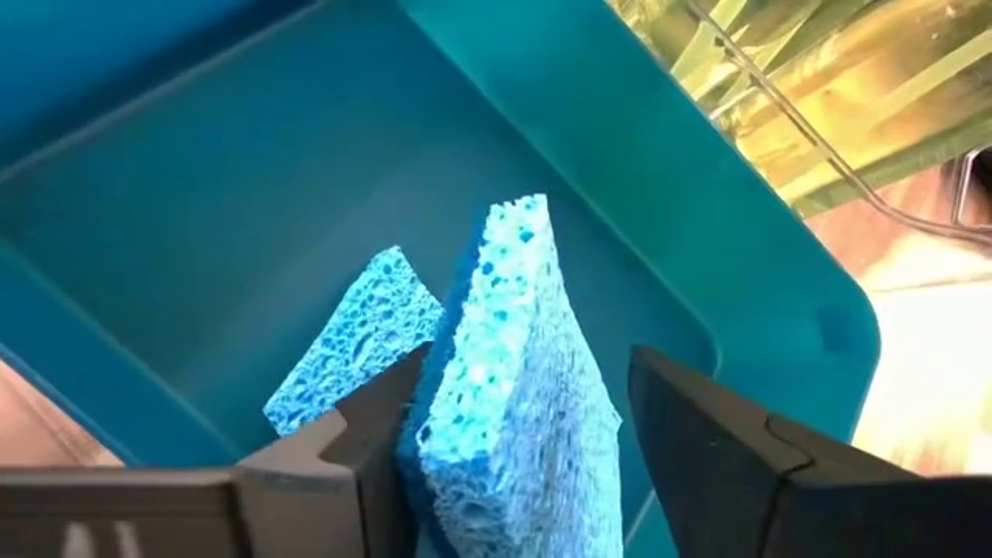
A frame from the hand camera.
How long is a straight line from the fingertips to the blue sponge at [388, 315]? 7.8 cm
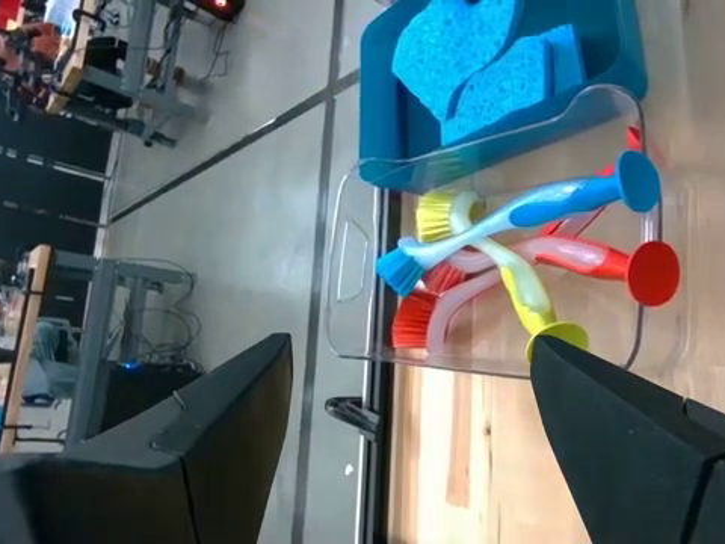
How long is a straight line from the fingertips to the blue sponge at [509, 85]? 35.4 cm
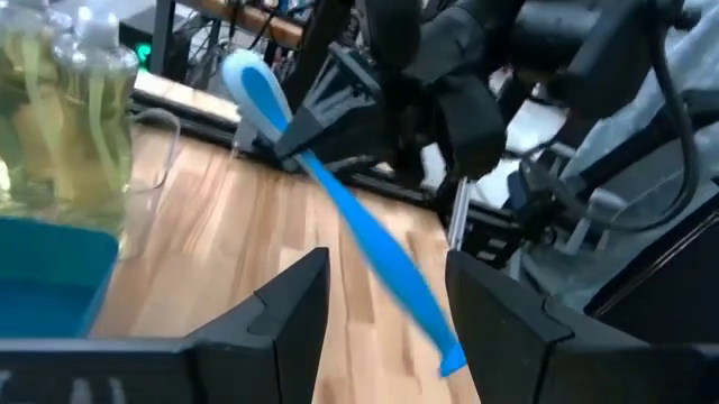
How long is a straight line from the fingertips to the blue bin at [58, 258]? 37.1 cm
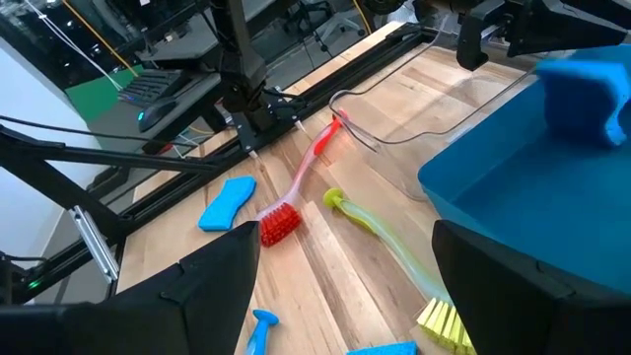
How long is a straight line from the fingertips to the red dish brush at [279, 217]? 34.0 cm
